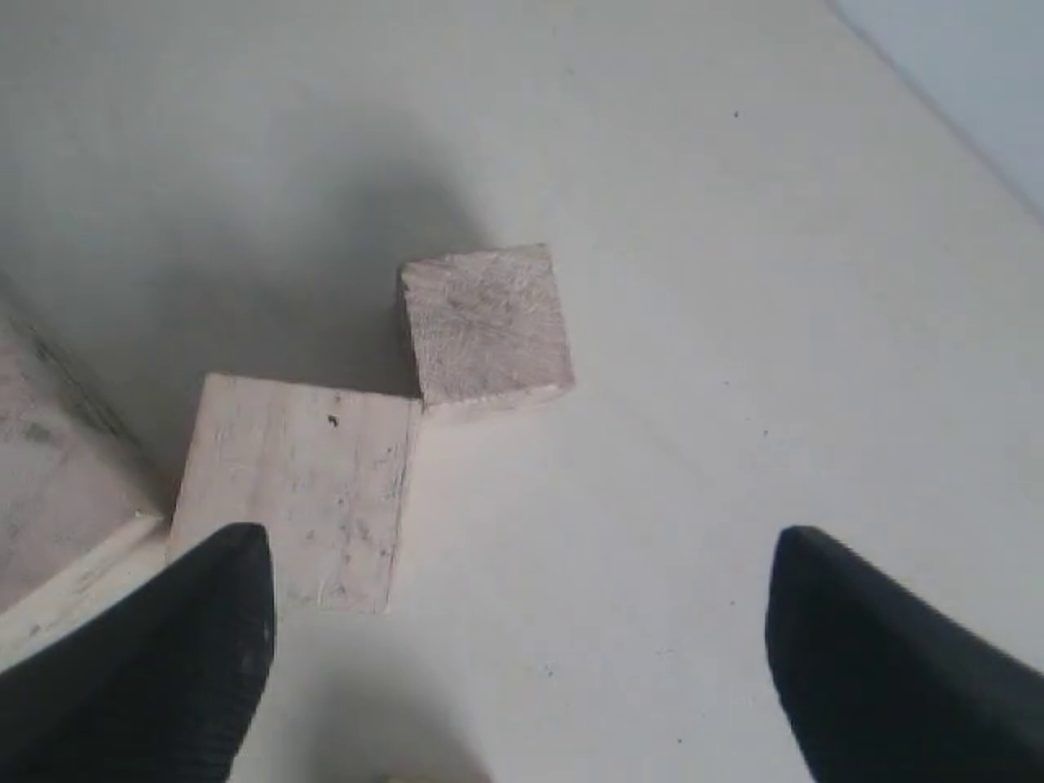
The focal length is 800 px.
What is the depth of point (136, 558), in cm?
22.4
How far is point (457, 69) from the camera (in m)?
0.318
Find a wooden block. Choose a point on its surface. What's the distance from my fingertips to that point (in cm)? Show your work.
Where the fingertips would meet: at (516, 575), depth ~ 12.0 cm
Wooden block: at (302, 460), depth ~ 21.5 cm
Forward = object depth - fingertip depth = 21.5 - 12.0 = 9.5 cm
Right of the fingertips ~ -5.7 cm
Down from the fingertips ~ -0.6 cm
Total distance = sqrt(forward**2 + right**2 + down**2) = sqrt(9.5**2 + (-5.7)**2 + (-0.6)**2) = 11.1 cm
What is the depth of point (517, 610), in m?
0.280
